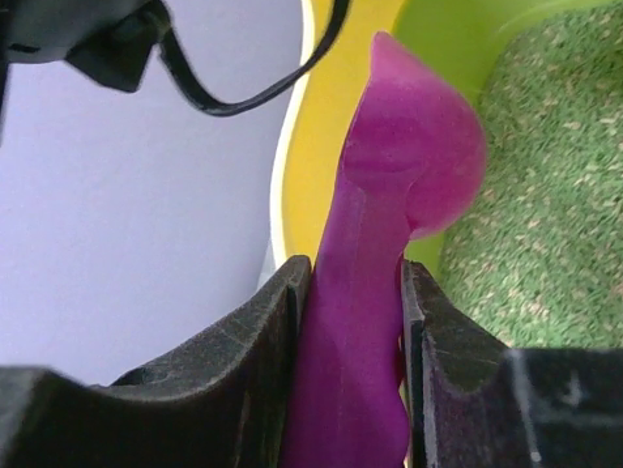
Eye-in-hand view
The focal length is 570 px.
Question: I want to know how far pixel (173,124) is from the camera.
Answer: 589 mm

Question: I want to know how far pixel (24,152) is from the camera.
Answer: 535 mm

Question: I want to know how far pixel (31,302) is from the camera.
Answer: 573 mm

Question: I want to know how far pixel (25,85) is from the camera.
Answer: 521 mm

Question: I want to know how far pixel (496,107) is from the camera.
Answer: 356 mm

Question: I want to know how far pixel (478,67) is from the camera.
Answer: 364 mm

